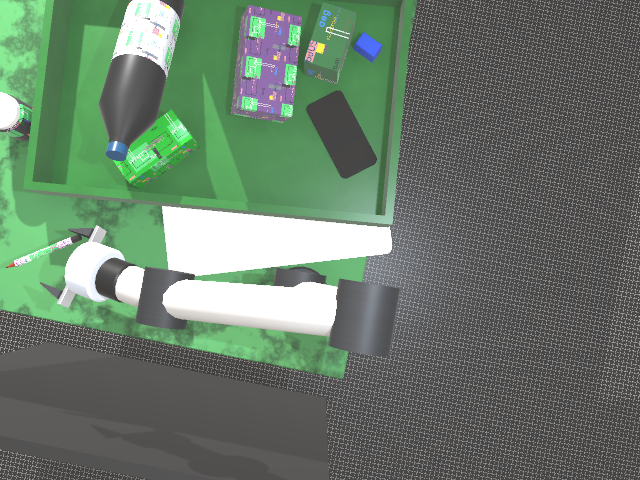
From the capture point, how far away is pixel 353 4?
1158 millimetres

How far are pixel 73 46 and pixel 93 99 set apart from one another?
0.330ft

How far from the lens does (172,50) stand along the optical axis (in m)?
1.07

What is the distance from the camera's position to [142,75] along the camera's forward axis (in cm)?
100.3

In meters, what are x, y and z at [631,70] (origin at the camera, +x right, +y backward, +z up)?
(0.902, -1.915, 0.491)

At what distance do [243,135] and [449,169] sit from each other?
0.91 meters

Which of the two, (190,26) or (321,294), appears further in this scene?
(190,26)

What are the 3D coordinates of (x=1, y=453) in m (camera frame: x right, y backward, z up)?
(-0.897, -1.862, -0.601)

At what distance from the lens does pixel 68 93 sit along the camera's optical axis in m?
1.15

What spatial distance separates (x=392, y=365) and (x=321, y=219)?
2.911ft

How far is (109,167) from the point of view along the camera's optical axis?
1144 mm

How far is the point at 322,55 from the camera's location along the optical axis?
1.08m

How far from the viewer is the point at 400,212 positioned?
1895 mm

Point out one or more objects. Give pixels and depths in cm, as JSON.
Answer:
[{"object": "box", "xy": [329, 43], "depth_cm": 107.6}, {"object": "block", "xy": [368, 47], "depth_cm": 112.0}]

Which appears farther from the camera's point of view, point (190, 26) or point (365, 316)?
point (190, 26)

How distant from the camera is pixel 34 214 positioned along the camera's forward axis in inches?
45.05

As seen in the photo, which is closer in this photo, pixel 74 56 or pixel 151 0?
pixel 151 0

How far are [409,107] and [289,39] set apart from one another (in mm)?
874
